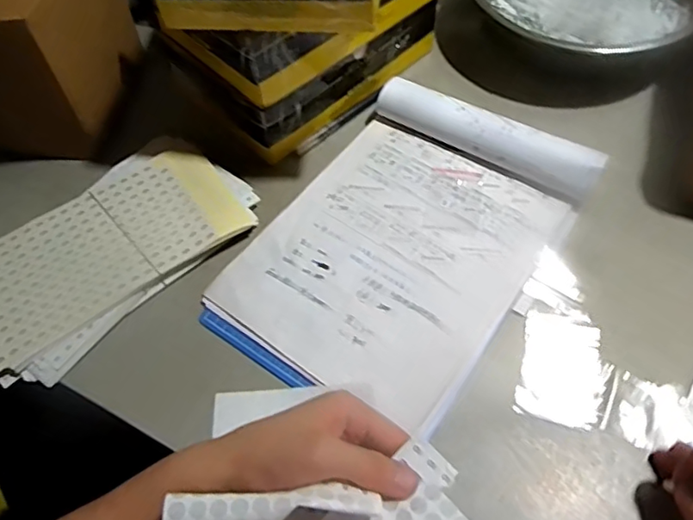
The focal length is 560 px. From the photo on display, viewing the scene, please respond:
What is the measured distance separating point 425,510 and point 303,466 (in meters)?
0.078

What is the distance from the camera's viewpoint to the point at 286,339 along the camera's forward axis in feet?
1.494

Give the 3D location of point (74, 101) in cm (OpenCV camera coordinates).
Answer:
(-26.0, -15.2, 52.8)

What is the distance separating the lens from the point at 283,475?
324 mm

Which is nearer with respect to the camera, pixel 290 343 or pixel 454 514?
pixel 454 514

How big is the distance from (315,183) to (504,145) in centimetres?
17.6

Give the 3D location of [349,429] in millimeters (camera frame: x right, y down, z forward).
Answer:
(2, 107, 355)

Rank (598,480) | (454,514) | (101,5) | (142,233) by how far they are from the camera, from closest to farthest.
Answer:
1. (454,514)
2. (598,480)
3. (142,233)
4. (101,5)

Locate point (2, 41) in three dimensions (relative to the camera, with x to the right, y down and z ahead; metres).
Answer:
(-0.279, -0.177, 0.446)

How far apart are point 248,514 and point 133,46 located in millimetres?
530

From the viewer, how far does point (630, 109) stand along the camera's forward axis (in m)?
0.597

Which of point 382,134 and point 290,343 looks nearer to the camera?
point 290,343

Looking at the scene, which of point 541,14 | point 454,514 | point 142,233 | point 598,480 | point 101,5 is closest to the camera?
point 454,514

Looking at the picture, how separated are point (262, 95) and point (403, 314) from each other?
8.78 inches

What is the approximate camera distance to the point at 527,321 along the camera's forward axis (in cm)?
46.0

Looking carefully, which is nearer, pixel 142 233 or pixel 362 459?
pixel 362 459

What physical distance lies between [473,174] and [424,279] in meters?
0.120

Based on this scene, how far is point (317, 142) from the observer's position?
0.568 metres

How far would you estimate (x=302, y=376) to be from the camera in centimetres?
43.8

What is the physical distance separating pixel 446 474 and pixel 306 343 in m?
0.153

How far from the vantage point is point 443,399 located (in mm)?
423

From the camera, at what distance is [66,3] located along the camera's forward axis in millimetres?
489

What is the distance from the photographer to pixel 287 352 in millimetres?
451
